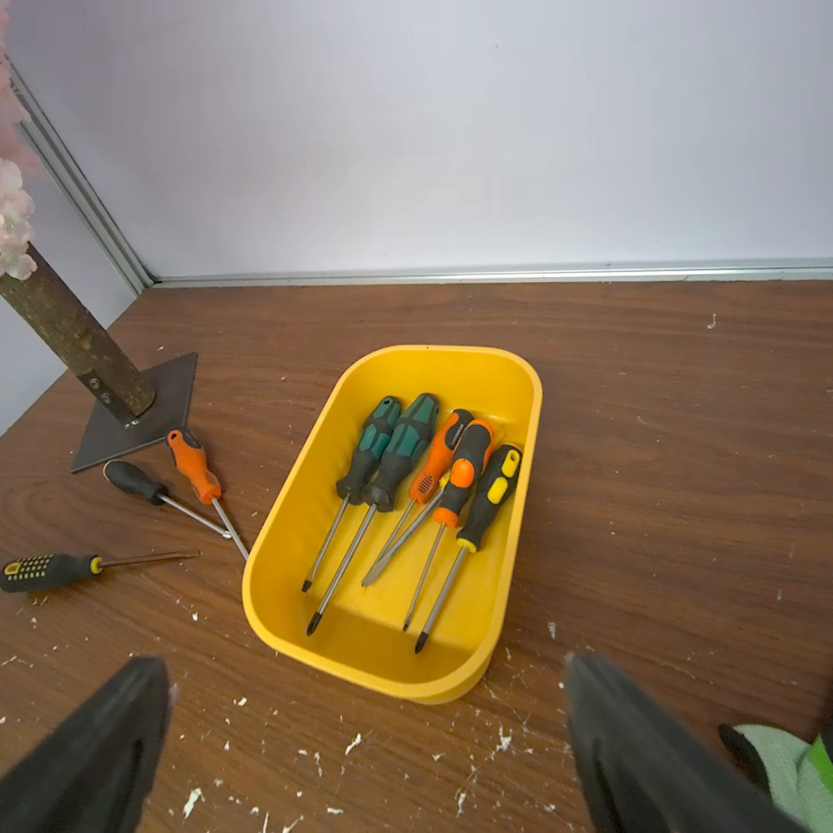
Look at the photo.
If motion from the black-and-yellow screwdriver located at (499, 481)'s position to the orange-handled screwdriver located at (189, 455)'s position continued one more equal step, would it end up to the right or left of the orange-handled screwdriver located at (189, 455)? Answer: Left.
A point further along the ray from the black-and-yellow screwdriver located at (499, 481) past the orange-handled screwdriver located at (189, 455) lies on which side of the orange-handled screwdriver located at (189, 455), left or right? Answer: Left.
